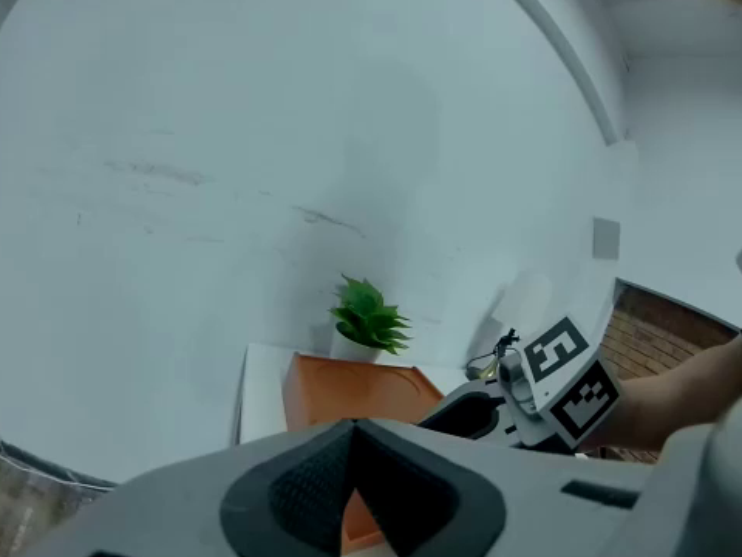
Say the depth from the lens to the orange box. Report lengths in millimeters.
295 millimetres
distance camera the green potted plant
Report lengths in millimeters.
419 millimetres
